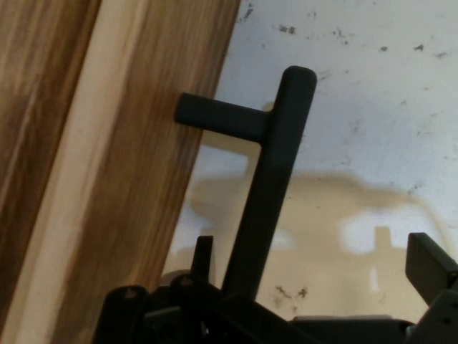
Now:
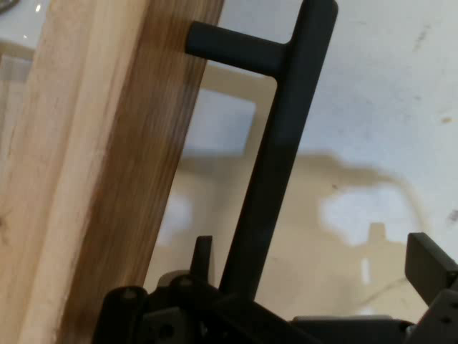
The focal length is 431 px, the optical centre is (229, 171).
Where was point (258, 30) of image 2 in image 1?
out of view
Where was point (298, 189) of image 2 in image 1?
out of view
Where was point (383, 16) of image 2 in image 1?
out of view
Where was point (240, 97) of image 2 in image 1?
out of view
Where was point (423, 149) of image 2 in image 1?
out of view
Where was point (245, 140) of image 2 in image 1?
out of view
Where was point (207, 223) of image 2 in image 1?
out of view
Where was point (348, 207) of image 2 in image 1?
out of view
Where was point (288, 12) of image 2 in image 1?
out of view
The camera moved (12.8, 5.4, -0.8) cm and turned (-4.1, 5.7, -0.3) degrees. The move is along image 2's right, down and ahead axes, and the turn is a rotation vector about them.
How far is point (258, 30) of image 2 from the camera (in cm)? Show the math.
Match in image 1: out of view, so can't triangulate
Depth by eye ≈ 24.7 cm
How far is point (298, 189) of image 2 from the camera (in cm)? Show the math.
Match in image 1: out of view, so can't triangulate
Depth by eye ≈ 24.2 cm
